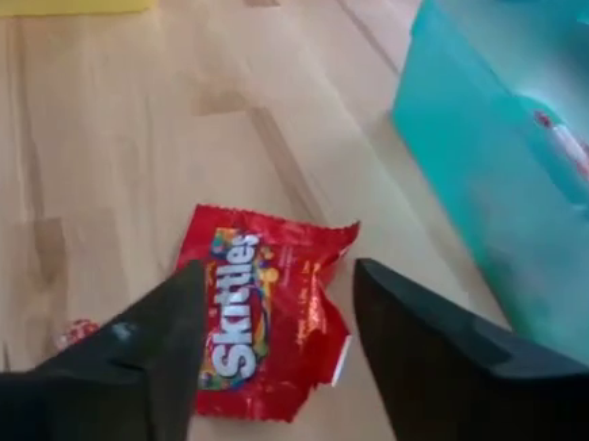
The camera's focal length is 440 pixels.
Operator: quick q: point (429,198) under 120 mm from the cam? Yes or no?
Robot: no
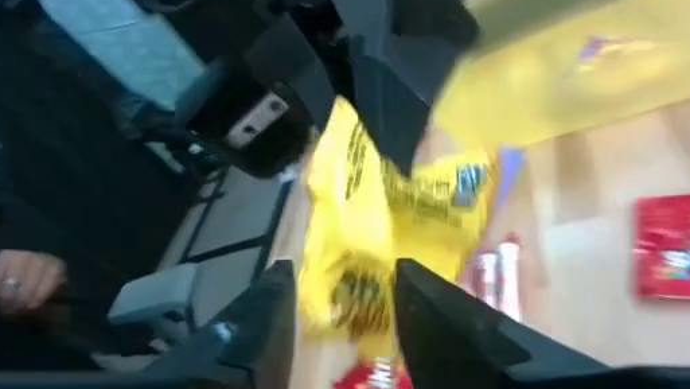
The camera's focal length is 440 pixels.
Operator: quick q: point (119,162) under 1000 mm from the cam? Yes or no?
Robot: no
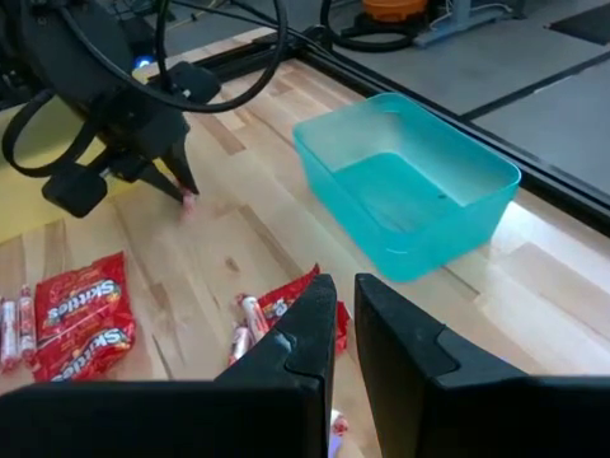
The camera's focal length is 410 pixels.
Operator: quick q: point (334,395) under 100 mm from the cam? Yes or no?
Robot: no
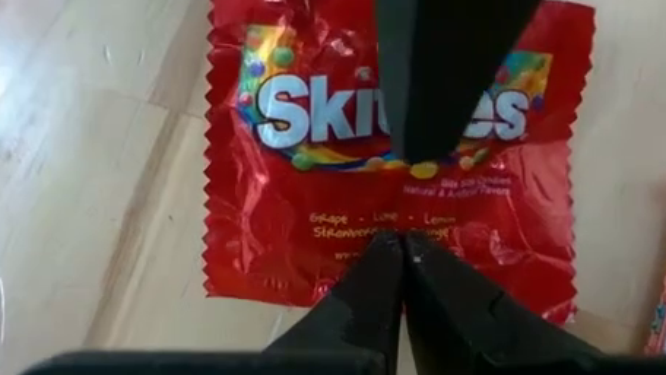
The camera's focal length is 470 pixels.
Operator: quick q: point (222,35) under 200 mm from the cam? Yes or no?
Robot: yes
